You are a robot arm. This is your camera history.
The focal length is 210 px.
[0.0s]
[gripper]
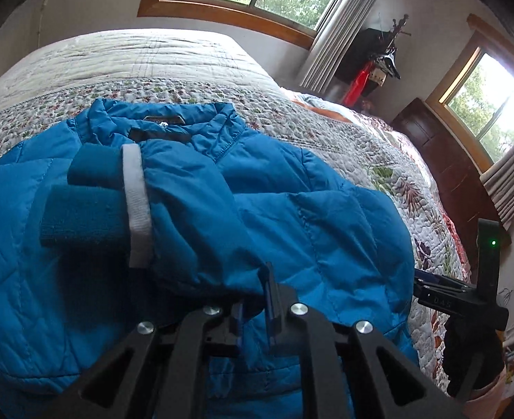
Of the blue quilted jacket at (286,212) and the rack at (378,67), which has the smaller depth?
The blue quilted jacket.

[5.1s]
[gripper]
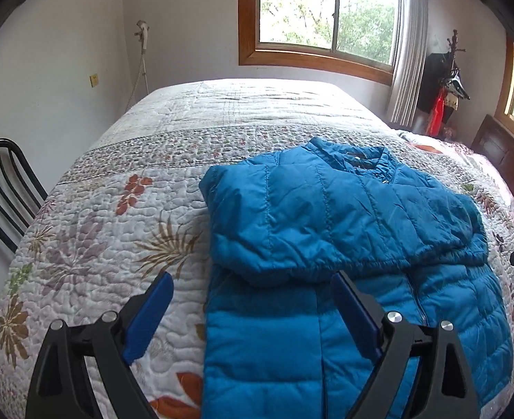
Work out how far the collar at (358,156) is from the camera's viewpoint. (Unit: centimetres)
38.5 cm.

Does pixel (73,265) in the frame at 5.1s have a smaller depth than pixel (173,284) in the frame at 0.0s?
Nope.

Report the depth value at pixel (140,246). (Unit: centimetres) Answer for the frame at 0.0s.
8.2 cm.

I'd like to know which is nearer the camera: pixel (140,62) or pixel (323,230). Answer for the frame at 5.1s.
Pixel (323,230).

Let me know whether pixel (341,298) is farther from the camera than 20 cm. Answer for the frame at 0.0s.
Nope.

